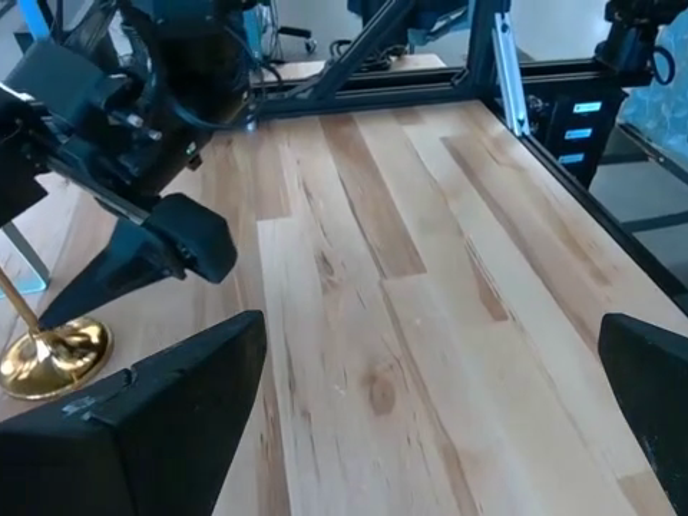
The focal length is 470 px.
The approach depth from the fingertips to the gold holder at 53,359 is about 6.5in.
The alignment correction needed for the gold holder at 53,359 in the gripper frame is 9.3in left and 4.2in down.
